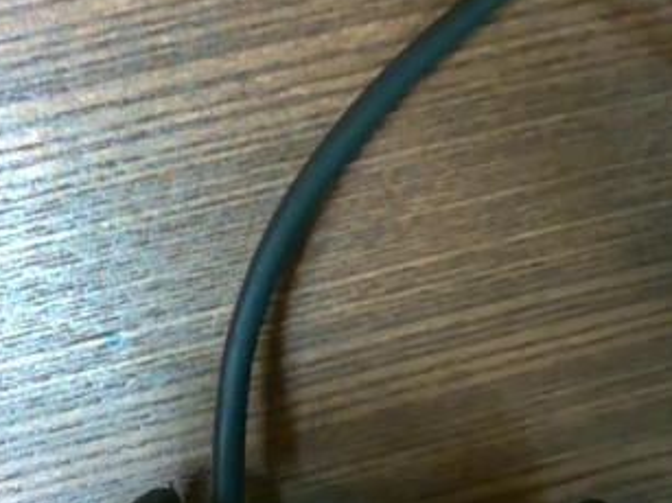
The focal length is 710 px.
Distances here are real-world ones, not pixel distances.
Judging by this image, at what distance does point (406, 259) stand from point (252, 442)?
34 mm

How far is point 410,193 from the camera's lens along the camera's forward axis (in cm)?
9.8

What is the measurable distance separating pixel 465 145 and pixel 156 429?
58mm

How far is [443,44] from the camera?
9.5cm

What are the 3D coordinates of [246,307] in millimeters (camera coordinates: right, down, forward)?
(-12, 8, 96)

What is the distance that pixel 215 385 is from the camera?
0.328 ft

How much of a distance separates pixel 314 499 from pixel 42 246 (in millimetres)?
51

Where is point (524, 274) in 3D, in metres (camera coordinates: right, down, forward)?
(0.027, 0.003, 0.099)

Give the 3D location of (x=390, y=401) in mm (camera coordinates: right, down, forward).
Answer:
(8, 21, 100)

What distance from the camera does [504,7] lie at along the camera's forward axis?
0.316ft

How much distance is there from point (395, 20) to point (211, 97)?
0.027 m

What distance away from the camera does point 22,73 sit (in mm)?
97

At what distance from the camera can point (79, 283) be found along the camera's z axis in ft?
0.325

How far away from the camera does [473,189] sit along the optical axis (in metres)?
0.098

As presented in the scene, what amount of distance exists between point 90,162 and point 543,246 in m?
0.063

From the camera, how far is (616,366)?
0.099 meters

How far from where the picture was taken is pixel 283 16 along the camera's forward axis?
0.318 feet

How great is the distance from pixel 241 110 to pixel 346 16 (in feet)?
0.062
